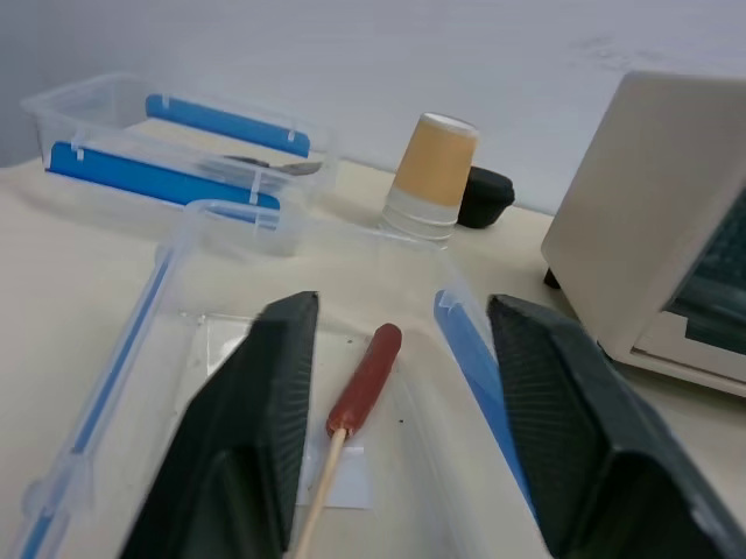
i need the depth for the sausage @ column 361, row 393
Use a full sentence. The camera sees the sausage @ column 361, row 393 at a depth of 21.3 centimeters.
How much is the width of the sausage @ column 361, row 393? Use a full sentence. In reality, the sausage @ column 361, row 393 is 1.5 centimeters wide.
